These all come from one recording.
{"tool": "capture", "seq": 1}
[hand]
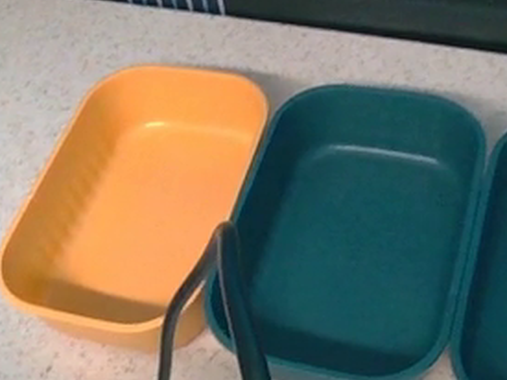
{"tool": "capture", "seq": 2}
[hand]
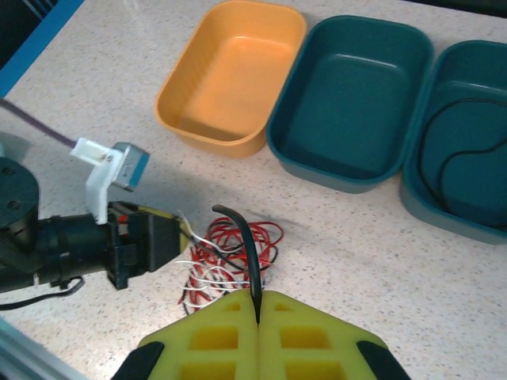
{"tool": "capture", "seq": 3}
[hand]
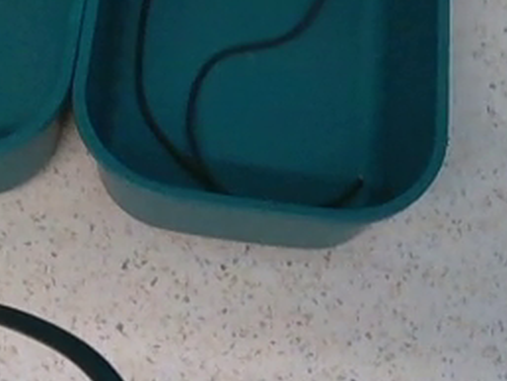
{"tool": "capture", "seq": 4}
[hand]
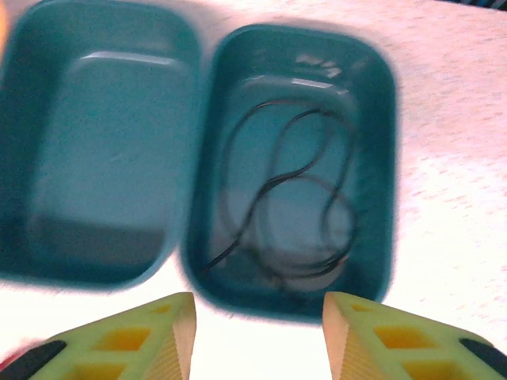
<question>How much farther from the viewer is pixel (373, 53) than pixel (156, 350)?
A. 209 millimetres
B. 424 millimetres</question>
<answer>A</answer>
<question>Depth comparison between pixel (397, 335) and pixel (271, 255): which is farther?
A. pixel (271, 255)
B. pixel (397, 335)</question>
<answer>A</answer>
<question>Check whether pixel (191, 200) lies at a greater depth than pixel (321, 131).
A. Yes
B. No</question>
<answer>B</answer>
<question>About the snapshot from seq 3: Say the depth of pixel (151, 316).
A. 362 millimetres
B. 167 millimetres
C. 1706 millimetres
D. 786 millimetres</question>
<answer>A</answer>
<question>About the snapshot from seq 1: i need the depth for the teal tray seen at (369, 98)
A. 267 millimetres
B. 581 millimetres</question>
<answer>B</answer>
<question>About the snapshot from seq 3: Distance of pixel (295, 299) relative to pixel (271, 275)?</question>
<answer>16 millimetres.</answer>
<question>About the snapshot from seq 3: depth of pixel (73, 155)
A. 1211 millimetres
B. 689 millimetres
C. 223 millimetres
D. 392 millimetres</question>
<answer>D</answer>
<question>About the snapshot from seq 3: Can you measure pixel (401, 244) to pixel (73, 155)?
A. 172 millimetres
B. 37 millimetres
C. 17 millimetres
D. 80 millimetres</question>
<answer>A</answer>
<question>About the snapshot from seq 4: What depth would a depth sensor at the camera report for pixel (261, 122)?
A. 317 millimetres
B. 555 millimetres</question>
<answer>A</answer>
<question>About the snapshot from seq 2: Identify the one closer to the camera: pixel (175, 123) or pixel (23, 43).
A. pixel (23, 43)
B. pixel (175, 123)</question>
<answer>B</answer>
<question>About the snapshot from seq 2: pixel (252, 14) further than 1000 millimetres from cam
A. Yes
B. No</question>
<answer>B</answer>
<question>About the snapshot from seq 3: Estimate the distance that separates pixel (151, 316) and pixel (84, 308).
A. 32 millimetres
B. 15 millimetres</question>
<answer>A</answer>
